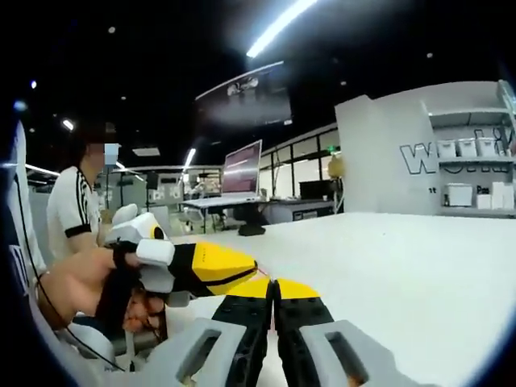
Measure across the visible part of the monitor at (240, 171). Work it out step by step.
True size ~ 21.8 cm
Endpoints: (239, 192), (243, 147)
Apparent size = sqrt((243 - 239)**2 + (192 - 147)**2) = 45 px
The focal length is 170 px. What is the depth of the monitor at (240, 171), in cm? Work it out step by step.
Depth = focal length * true size / apparent size = 170 * 21.8 / 45 = 82.4 cm
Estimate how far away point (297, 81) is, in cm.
225.8
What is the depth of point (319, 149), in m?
3.936
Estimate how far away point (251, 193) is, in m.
0.707
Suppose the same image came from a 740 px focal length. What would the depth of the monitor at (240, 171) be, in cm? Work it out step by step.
Depth = focal length * true size / apparent size = 740 * 21.8 / 45 = 358.5 cm
